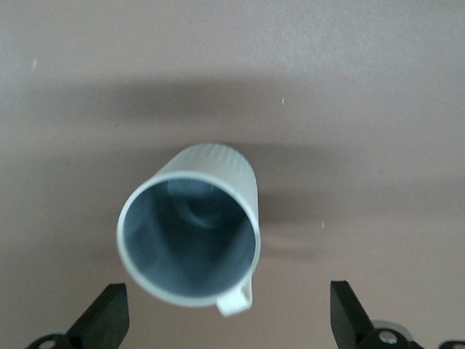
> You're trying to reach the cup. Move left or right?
Left
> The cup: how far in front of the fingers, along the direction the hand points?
Around 11.0 cm
